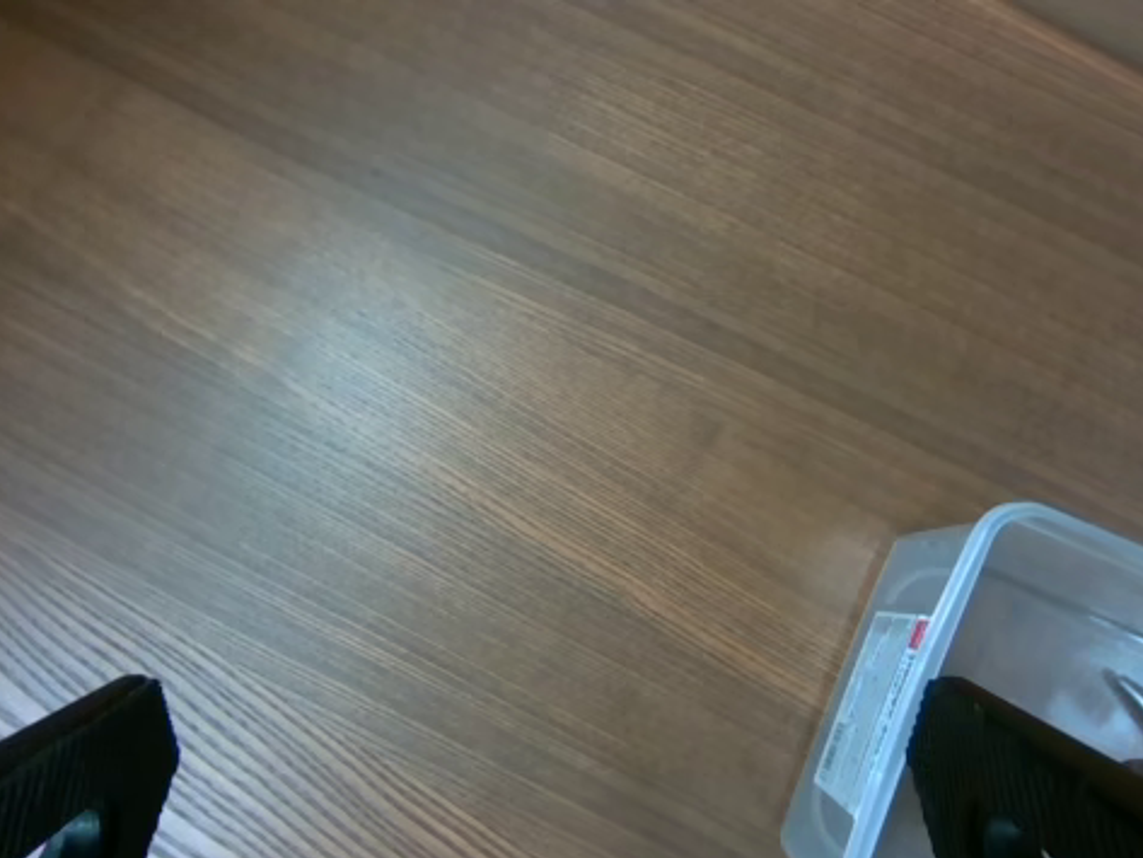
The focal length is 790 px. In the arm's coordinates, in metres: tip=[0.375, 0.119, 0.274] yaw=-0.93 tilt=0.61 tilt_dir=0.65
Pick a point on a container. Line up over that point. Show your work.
Container: at (1023, 603)
Going straight down, the gripper lands at: (551, 597)
Error right in the picture ≈ 0.230 m
Error up in the picture ≈ -0.002 m
Picture right, in the arm's axes = (cos(yaw), sin(yaw)) = (cos(-0.93), sin(-0.93)) = (0.598, -0.802)
Picture up, in the arm's axes = (-sin(yaw), cos(yaw)) = (0.802, 0.598)
Move = error right * picture right + error up * picture up = 0.230 * (0.598, -0.802) + (-0.002) * (0.802, 0.598) = (0.136, -0.186) m
Target = tip + move = (0.375, 0.119) + (0.136, -0.186) = (0.511, -0.067) m
Length of the move = sqrt(0.136^2 + (-0.186)^2) = 0.230 m
Lined up before the move (within 0.02 m)? 0.230 >= 0.02, so no
